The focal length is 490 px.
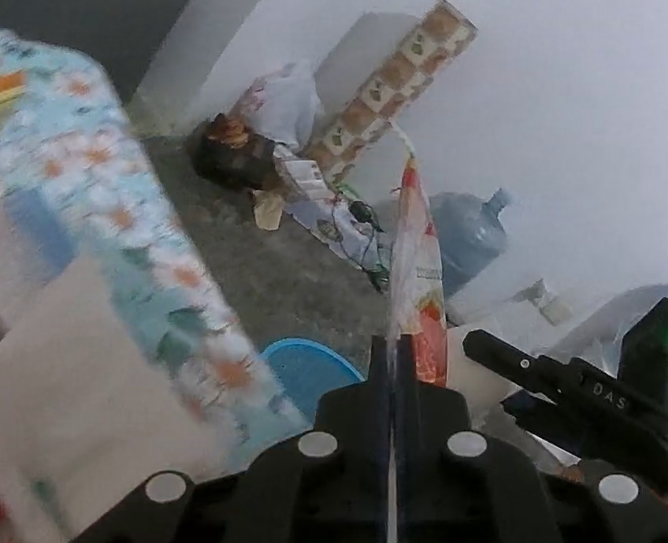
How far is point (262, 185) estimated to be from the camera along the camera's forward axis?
138.9 cm

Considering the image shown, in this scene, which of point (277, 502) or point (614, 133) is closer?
point (277, 502)

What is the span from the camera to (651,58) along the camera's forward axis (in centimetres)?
122.5

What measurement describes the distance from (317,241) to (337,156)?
0.983 ft

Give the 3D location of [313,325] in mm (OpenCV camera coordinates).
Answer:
(-52, 136, 1227)

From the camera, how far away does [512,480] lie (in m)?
0.065

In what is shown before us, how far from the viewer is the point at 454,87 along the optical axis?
5.036ft

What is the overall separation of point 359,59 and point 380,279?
802 millimetres

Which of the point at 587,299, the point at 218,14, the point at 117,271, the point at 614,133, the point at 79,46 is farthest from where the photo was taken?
the point at 587,299

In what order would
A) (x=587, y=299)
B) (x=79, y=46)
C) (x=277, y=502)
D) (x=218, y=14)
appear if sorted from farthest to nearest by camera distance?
(x=587, y=299), (x=218, y=14), (x=79, y=46), (x=277, y=502)

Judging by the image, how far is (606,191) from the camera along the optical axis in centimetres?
142.4

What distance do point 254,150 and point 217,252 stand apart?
13.36 inches

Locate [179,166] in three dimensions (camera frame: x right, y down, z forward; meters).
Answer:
(-0.438, -0.285, 1.294)

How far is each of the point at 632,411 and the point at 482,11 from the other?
1578mm

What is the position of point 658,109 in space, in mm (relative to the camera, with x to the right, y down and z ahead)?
(1056, -521, 1265)

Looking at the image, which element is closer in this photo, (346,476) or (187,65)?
(346,476)

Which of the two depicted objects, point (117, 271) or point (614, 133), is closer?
point (117, 271)

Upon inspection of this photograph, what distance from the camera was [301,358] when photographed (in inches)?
32.98

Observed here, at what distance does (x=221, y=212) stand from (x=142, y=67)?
18.42 inches

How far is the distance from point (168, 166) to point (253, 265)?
36.7cm

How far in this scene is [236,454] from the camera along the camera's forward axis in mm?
287

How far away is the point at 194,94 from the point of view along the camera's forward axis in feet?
4.272

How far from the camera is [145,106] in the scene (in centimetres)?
134.9
